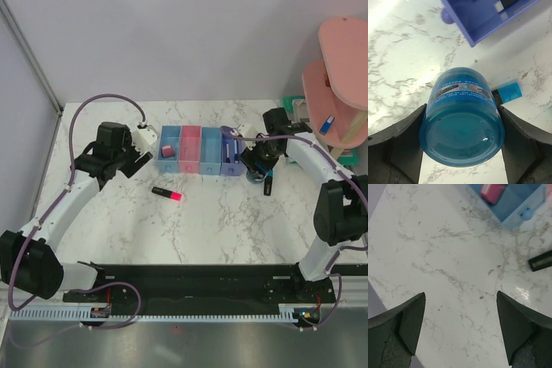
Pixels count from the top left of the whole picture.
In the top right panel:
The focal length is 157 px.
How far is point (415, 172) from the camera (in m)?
0.106
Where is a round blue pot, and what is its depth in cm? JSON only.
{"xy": [462, 119], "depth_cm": 10.3}
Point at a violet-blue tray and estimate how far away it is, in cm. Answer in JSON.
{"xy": [493, 8], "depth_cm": 20.3}
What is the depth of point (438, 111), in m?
0.104
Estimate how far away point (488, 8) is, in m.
0.203
